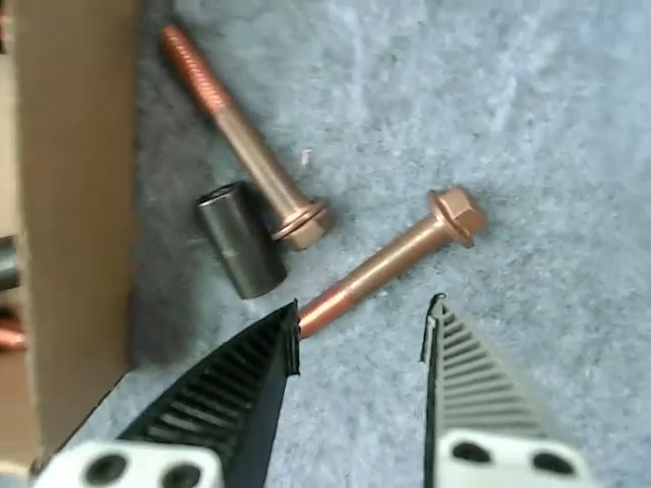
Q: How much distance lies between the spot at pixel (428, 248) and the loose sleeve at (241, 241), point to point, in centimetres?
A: 5.7 centimetres
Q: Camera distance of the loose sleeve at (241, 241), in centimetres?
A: 13.9 centimetres
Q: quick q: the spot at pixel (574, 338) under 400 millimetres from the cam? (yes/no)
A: Yes
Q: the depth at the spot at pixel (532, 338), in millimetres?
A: 154 millimetres
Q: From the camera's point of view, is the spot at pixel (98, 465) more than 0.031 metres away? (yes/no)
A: Yes
